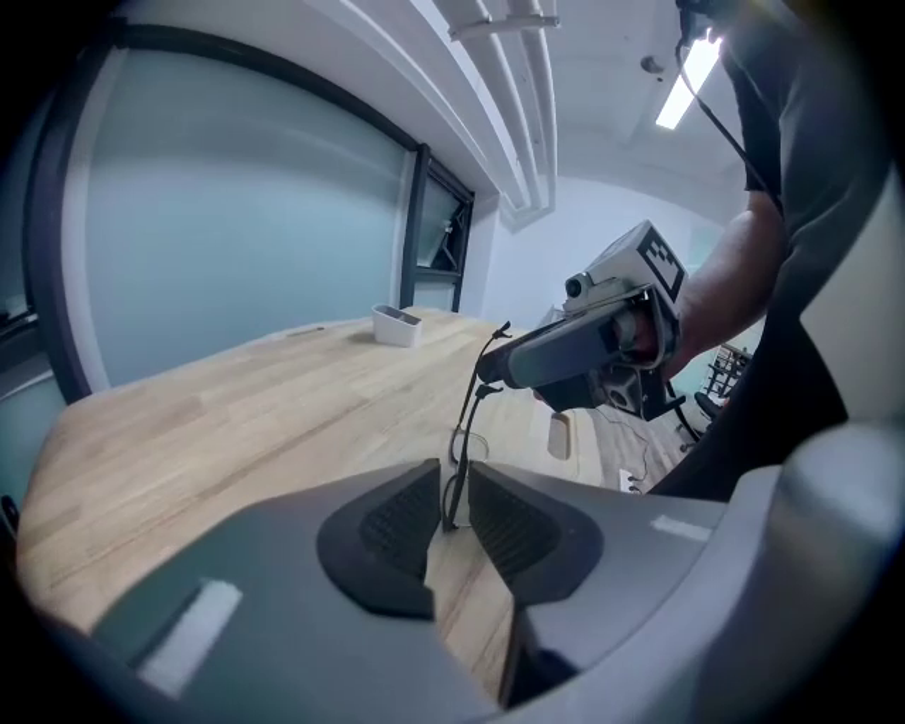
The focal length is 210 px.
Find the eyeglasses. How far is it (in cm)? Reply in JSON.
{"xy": [456, 468], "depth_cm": 22.7}
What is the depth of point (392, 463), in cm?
22.2
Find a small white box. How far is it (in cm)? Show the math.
Position in the image: (398, 327)
Edges: (372, 326), (422, 326)
Size in pixels = 422 − 372 = 50 px
Actual size ≈ 13.5 cm
Depth = focal length × actual size ÷ size in pixels = 210 × 13.5 ÷ 50 = 56.7 cm
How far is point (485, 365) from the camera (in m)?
0.165
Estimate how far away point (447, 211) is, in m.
2.038
